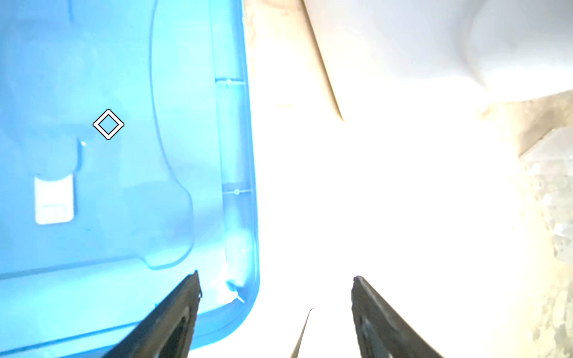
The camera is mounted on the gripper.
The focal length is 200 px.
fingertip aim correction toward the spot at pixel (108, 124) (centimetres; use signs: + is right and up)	[-11, 6]
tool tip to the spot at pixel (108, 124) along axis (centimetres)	7
